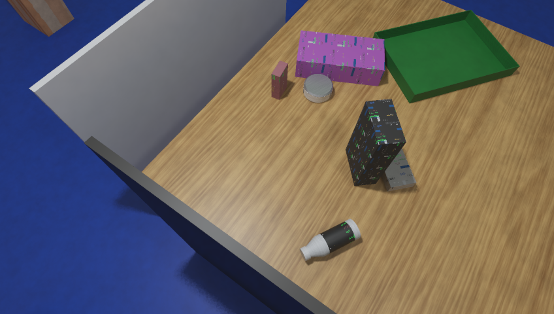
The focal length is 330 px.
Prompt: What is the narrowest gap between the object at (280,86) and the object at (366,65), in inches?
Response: Roughly 1.9 in.

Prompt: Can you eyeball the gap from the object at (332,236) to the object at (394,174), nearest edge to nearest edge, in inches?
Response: Roughly 5.4 in.

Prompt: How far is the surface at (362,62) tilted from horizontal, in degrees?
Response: Roughly 0°.

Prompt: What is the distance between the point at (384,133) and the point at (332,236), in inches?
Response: Roughly 9.9 in.

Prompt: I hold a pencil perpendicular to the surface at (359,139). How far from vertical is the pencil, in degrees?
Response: Roughly 90°.

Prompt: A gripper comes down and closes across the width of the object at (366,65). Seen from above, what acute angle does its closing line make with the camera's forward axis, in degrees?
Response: Roughly 8°.

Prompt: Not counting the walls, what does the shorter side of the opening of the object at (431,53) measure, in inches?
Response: Roughly 9.9 in.

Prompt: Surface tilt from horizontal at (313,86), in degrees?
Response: Roughly 0°.

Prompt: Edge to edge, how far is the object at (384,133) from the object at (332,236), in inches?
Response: Roughly 3.8 in.

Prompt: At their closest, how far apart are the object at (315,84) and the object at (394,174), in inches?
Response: Roughly 8.5 in.

